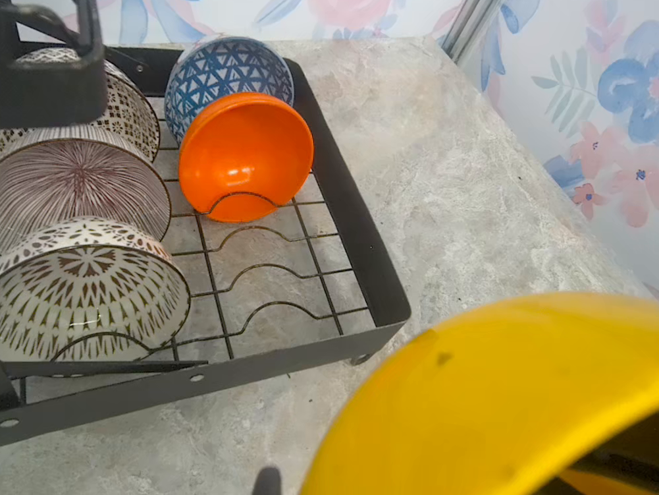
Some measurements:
Estimate the distance between the camera and the spot at (525, 365).
Answer: 6.4 centimetres
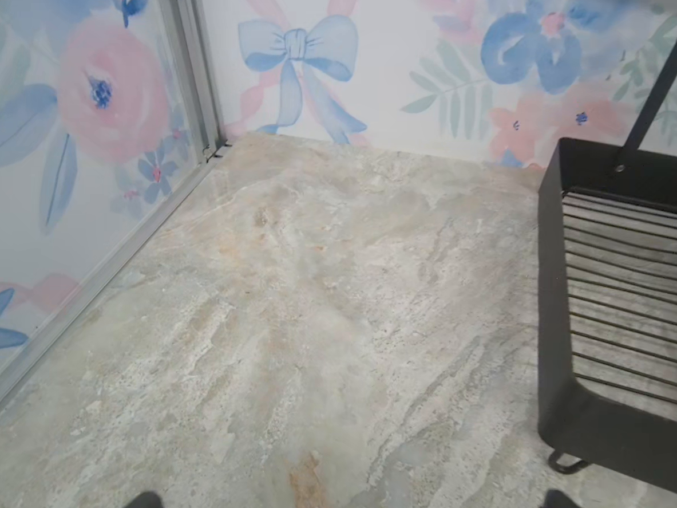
Estimate the distance between the camera and the spot at (280, 173).
Answer: 44.7 centimetres
